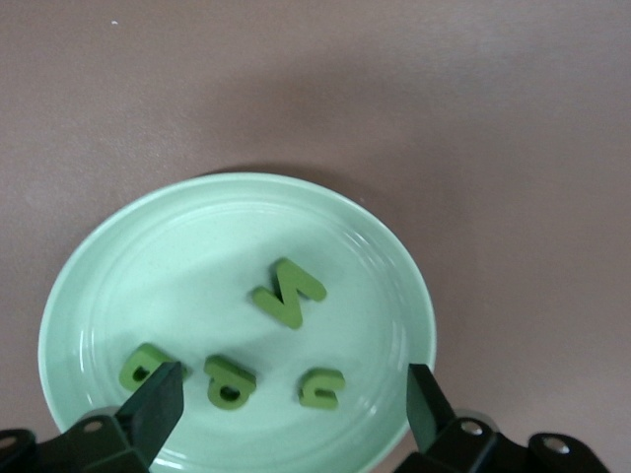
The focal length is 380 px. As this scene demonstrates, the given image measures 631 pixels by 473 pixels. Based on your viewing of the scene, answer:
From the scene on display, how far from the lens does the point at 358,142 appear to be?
0.203 metres

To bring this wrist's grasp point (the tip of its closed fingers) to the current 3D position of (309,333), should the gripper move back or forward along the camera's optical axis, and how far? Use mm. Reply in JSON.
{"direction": "forward", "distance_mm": 59}

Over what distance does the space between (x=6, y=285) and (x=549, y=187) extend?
1.003 ft

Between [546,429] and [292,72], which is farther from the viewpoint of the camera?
[546,429]

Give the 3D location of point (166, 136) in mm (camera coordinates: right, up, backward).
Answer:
(-75, 52, -188)

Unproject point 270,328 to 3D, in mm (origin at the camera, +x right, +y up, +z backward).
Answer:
(-27, -50, -219)

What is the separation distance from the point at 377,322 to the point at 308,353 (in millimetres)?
45

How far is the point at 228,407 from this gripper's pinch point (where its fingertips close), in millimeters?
76

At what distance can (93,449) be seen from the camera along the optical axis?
0.095 metres

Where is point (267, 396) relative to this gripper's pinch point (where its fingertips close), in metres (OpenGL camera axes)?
(-0.020, -0.032, -0.066)

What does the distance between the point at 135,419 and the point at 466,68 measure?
0.216 meters

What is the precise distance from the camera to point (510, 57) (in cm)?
20.4

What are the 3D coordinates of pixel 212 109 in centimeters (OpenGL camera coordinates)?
(-5.3, 6.5, -18.8)

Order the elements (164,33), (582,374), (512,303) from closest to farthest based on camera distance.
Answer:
(164,33) < (512,303) < (582,374)

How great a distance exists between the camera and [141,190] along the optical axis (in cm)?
19.3

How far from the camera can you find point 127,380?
0.206 m

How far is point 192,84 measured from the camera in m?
0.184

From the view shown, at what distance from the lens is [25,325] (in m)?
0.202

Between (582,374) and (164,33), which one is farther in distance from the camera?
(582,374)

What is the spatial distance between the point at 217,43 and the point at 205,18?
1.2cm

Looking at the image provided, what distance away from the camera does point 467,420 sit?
108mm

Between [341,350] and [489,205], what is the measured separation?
12.2 cm

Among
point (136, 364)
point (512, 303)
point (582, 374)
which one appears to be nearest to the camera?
point (136, 364)

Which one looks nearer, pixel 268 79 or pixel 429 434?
pixel 429 434

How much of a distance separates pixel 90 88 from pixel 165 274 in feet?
0.316

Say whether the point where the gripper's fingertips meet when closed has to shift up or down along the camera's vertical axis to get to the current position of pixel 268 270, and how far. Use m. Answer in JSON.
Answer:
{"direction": "up", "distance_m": 0.046}

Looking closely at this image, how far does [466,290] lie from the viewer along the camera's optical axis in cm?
23.6
